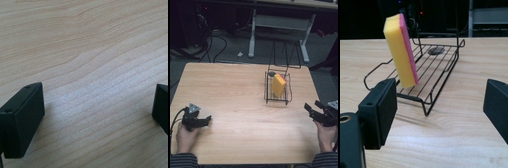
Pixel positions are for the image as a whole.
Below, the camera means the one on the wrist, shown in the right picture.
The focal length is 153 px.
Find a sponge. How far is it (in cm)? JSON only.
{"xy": [400, 49], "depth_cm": 23.0}
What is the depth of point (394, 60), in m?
0.242
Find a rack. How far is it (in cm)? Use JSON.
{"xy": [427, 66], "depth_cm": 38.7}
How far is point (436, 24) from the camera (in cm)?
164.1
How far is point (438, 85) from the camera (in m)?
0.320
